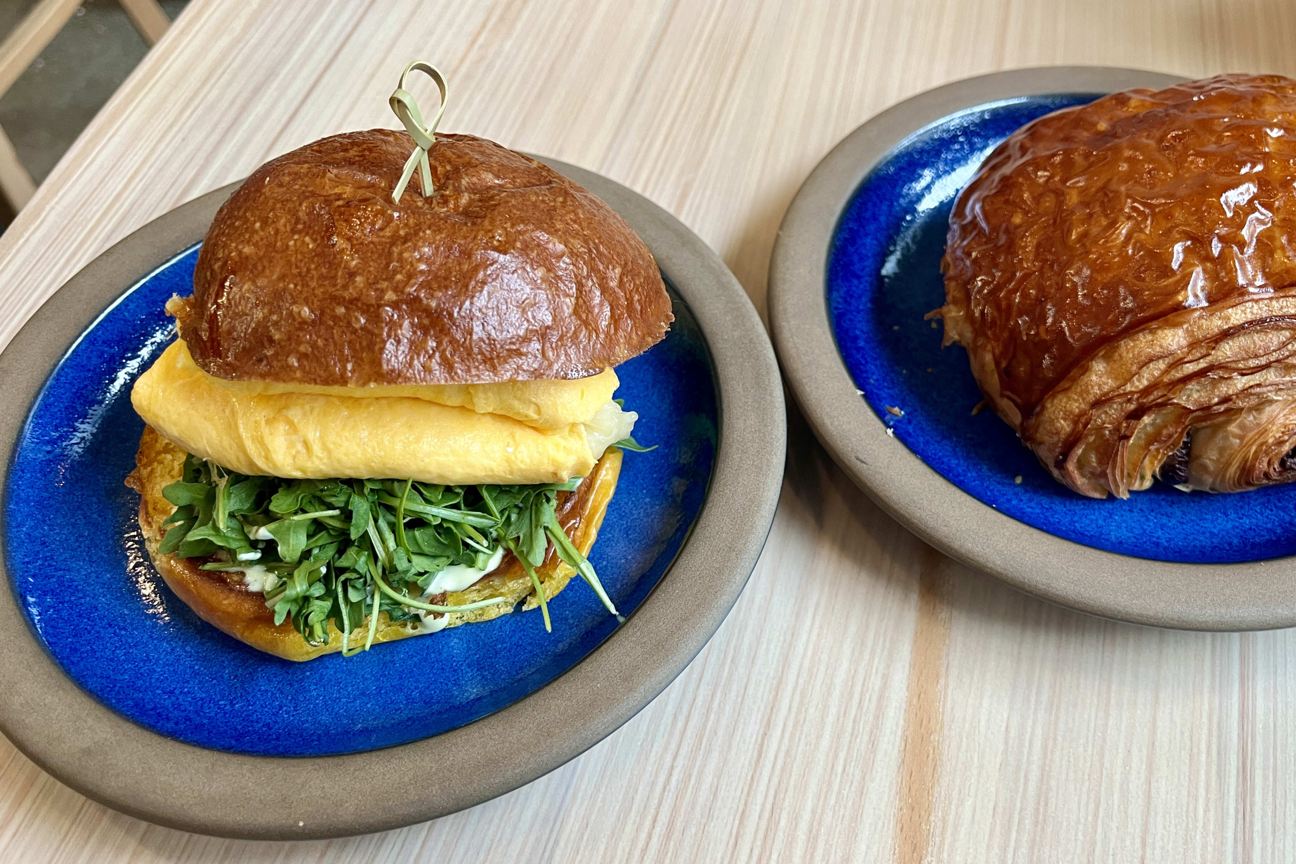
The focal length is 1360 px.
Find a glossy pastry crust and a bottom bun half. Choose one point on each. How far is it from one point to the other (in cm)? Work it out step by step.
Glossy pastry crust: pixel (1205, 288), depth ~ 33.9 cm
Bottom bun half: pixel (283, 637), depth ~ 32.8 cm
Difference across the image ~ 24.1 cm
Depth difference = 33.9 - 32.8 = 1.1 cm
Total distance = sqrt(difference across the image**2 + depth difference**2) = sqrt(24.1**2 + 1.1**2) = 24.1 cm
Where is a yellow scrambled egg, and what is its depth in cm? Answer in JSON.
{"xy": [386, 425], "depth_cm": 33.0}
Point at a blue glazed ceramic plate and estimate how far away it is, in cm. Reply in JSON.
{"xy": [987, 444], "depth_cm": 38.1}
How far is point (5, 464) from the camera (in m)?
0.352
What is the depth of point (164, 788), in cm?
29.7
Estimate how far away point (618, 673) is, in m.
0.314
